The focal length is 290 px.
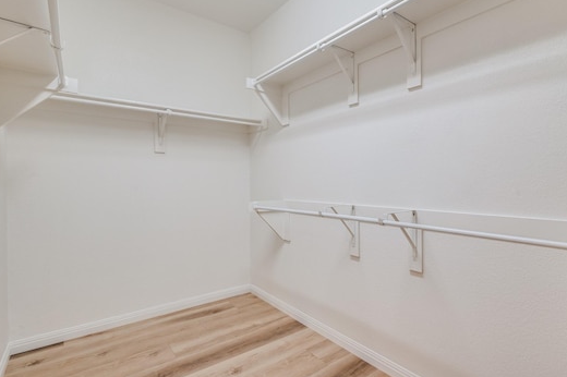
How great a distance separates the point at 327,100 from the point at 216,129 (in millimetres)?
1196

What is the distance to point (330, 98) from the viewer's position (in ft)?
6.68

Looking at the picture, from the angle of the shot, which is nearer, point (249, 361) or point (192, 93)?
point (249, 361)

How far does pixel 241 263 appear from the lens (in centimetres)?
297

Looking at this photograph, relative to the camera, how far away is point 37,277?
2.12m

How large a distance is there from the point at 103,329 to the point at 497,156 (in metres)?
2.81

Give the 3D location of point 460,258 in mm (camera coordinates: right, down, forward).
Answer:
(837, 330, 1318)

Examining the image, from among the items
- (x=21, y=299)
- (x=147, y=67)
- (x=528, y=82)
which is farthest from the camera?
(x=147, y=67)

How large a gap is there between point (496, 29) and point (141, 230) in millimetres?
2646

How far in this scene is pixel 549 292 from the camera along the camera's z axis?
41.3 inches

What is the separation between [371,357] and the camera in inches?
68.8

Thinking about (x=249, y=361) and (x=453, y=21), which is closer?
(x=453, y=21)

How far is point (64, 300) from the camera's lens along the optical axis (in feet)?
7.26

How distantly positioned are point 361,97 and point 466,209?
909 mm

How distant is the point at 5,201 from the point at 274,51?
2225mm

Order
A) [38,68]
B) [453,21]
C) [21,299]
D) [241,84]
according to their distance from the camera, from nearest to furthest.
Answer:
[453,21] → [38,68] → [21,299] → [241,84]

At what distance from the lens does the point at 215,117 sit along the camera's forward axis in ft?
8.23

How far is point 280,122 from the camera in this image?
249 cm

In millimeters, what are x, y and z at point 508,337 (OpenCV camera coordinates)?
(936, 616, 1152)

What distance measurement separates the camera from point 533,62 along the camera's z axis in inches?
42.5

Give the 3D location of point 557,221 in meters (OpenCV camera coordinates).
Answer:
(1.02, 0.12, 1.01)

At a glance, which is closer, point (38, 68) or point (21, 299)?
point (38, 68)

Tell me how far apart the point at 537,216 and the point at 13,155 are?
2.94 m
